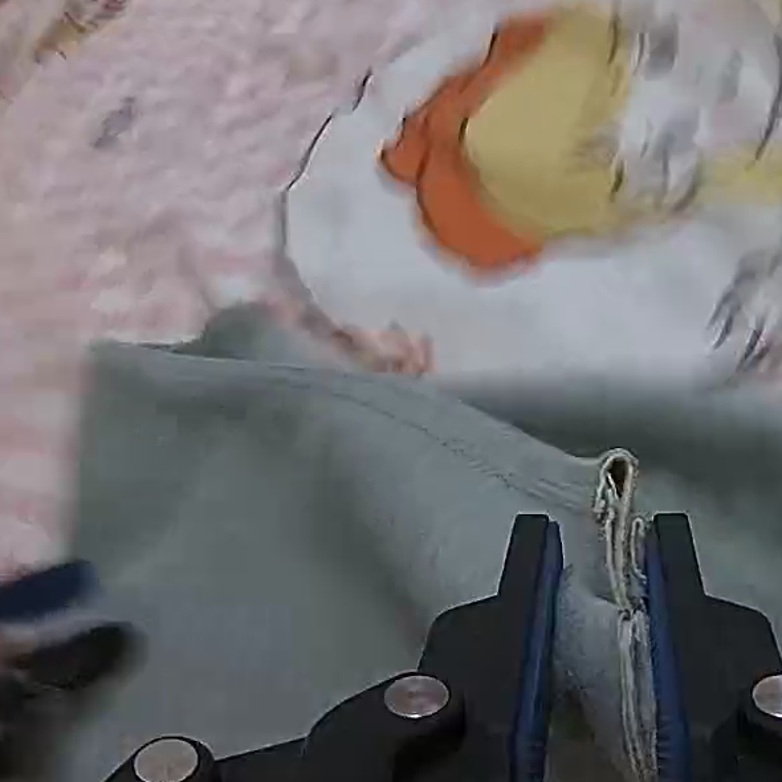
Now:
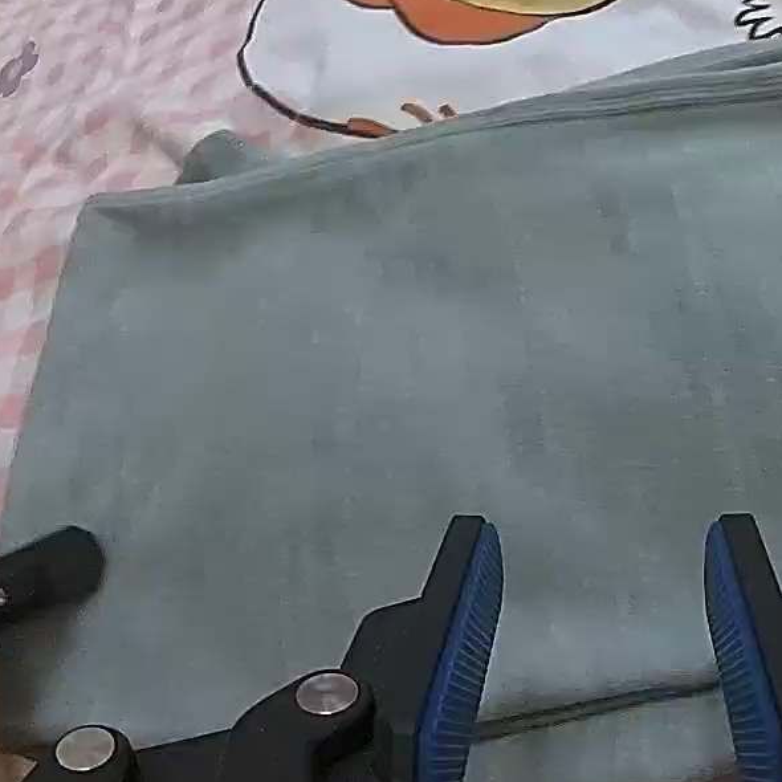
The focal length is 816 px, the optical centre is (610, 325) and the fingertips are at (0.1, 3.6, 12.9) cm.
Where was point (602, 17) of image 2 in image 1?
[595, 261]
